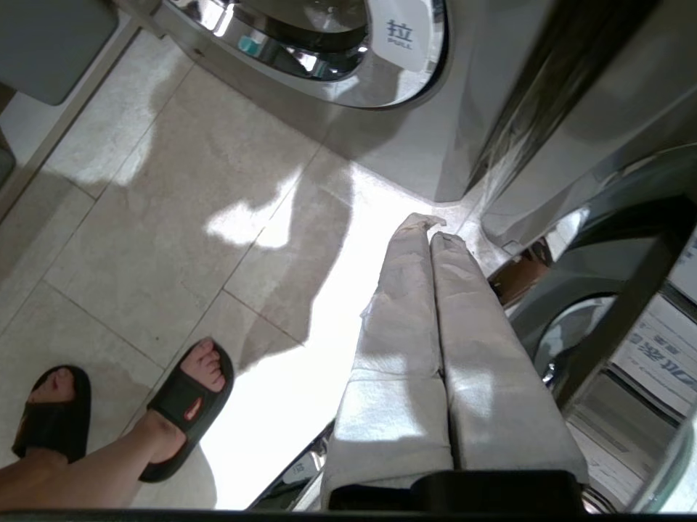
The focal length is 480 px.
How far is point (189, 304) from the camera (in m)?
1.17
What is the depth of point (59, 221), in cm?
126.7
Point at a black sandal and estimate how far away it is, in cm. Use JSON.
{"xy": [54, 421], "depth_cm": 111.1}
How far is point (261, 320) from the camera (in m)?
1.13
